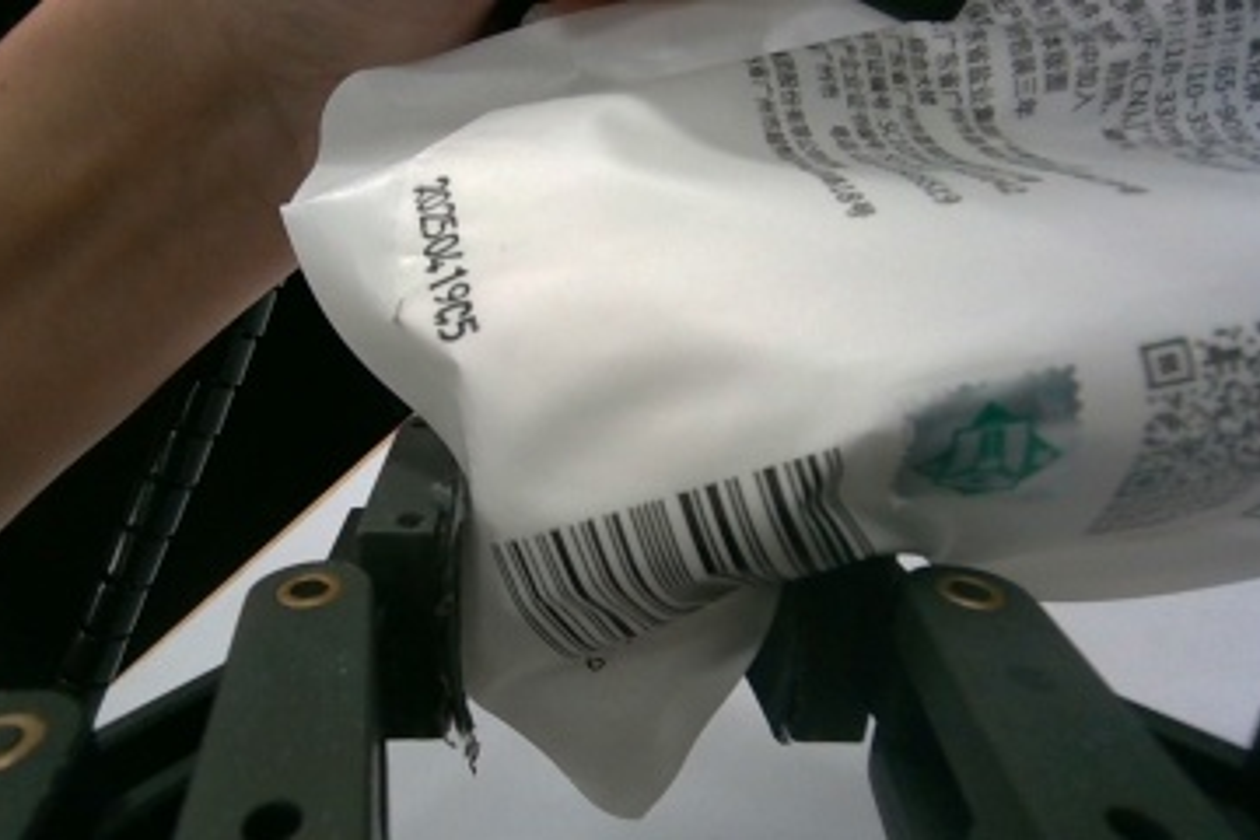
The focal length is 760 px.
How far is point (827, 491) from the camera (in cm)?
6.8
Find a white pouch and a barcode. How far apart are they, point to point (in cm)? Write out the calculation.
White pouch: pixel (789, 271), depth ≈ 7.2 cm
Barcode: pixel (624, 568), depth ≈ 7.4 cm
Difference across the image ≈ 3.2 cm
Depth difference = 7.4 − 7.2 = 0.2 cm
Total distance = √(difference across the image² + depth difference²) = √(3.2² + 0.2²) = 3.2 cm
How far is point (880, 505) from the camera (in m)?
0.070
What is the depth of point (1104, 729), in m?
0.054
